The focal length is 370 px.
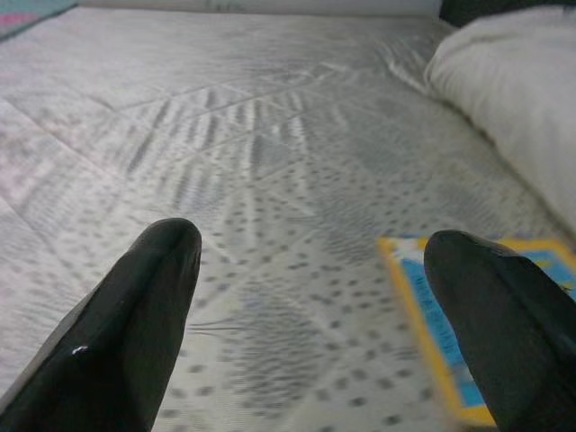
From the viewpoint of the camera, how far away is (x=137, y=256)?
0.077 m

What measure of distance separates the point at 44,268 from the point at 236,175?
21.0 centimetres

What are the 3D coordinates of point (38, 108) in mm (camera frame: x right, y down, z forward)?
(-390, -164, 561)

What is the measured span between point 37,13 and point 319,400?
1.305m

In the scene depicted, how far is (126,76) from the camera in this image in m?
0.687

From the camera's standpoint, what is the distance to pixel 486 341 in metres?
0.075

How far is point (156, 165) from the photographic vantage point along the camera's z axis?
43.8 centimetres

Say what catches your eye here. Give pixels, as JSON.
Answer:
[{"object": "book", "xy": [435, 310]}]

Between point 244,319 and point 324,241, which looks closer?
point 244,319

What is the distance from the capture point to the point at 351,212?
15.08 inches

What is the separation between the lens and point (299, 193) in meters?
0.406

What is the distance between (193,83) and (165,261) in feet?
2.183

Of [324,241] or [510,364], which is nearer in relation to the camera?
[510,364]

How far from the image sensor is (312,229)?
35.9 centimetres

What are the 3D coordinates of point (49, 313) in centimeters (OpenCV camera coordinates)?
(-17.8, 7.3, 26.9)

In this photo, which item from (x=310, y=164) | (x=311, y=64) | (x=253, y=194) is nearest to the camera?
(x=253, y=194)

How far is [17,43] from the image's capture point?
834 millimetres

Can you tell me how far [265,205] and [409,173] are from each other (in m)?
0.195
